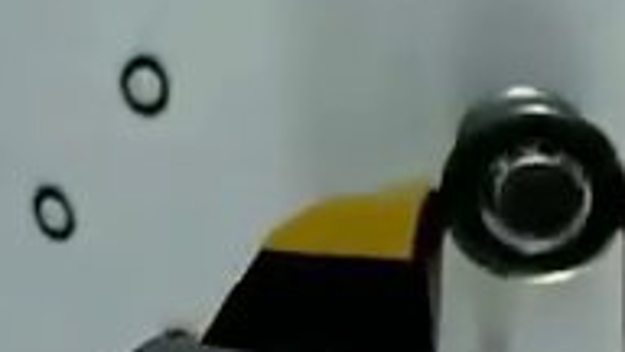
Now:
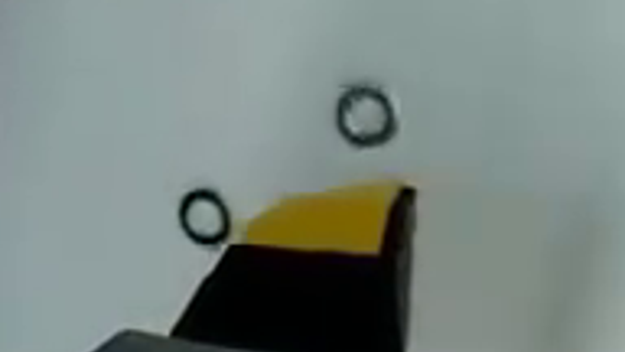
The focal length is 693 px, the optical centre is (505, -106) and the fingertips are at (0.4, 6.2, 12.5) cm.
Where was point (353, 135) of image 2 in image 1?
[141, 106]
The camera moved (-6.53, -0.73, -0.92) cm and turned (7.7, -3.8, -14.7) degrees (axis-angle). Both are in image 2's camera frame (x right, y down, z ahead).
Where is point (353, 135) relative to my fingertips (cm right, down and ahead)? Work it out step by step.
Same point in image 1: (141, 106)
Lens distortion: too large to triangulate
Depth by eye ≈ 18.7 cm
Right of the camera ≈ -4.4 cm
Down from the camera ≈ 6.9 cm
From the fingertips = (right, down, depth) − fingertips = (-4.4, 6.9, 18.7) − (0.4, 6.2, 12.5) = (-4.8, 0.7, 6.2) cm
If I closed now, would that point be between the fingertips? no
